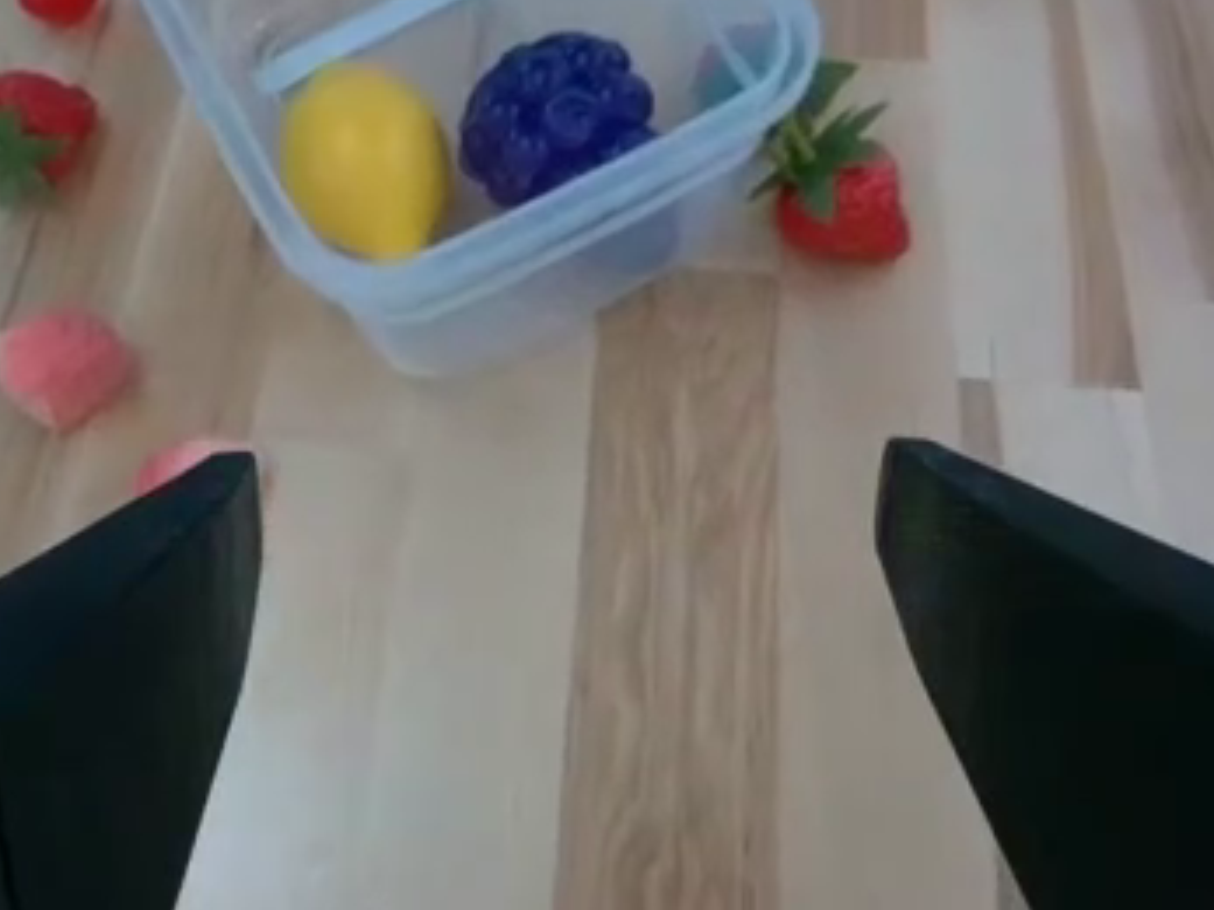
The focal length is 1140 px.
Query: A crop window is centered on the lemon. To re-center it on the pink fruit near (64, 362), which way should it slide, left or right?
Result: Left
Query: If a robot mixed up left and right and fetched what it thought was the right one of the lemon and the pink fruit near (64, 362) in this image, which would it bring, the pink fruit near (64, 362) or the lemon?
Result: The pink fruit
